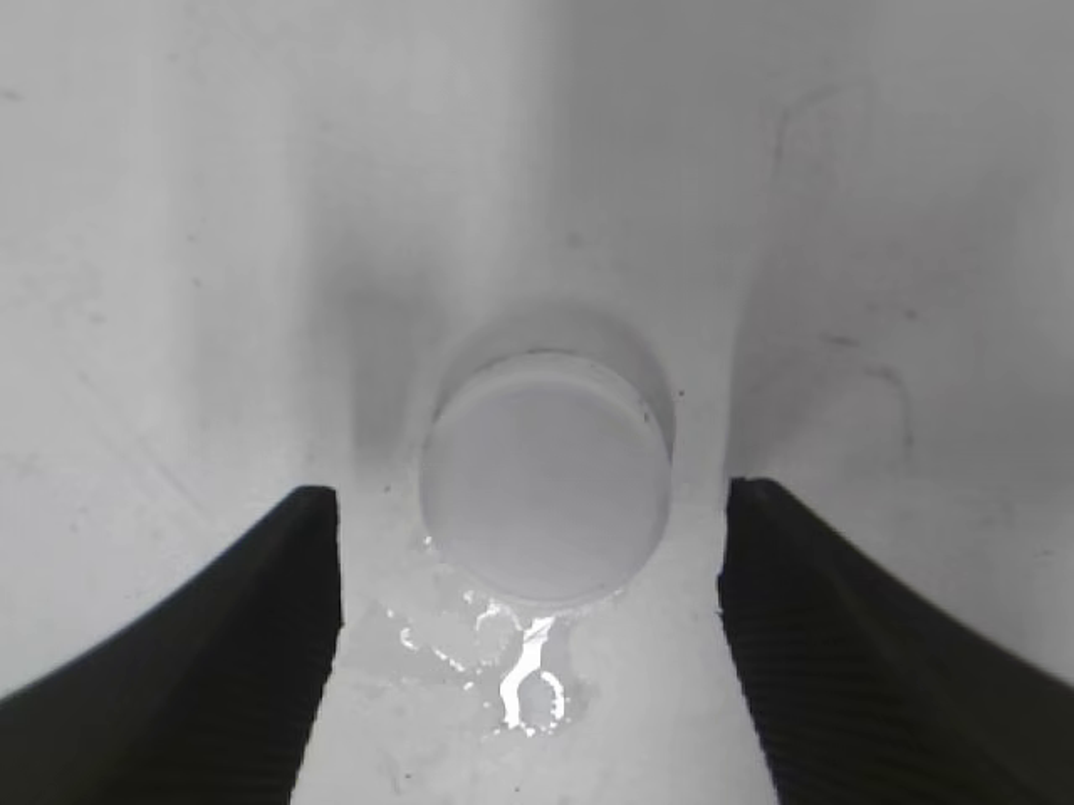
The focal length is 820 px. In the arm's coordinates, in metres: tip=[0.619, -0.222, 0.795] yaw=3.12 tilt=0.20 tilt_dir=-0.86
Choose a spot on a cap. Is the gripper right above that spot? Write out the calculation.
Cap: pixel (542, 485)
Going straight down, the gripper lands at: (539, 517)
Offset right in the picture: about 0.000 m
Offset up in the picture: about 0.006 m
Picture right, in the arm's axes = (cos(yaw), sin(yaw)) = (cos(3.12), sin(3.12)) = (-1.000, 0.022)
Picture up, in the arm's axes = (-sin(yaw), cos(yaw)) = (-0.022, -1.000)
Move = offset right * picture right + offset up * picture up = 0.000 * (-1.000, 0.022) + 0.006 * (-0.022, -1.000) = (0.000, -0.006) m
New position = tip + move = (0.619, -0.222) + (0.000, -0.006) = (0.619, -0.228) m
Length of the move = sqrt(0.000^2 + (-0.006)^2) = 0.006 m
Lined up (within 0.02 m)? 0.006 < 0.02, so yes
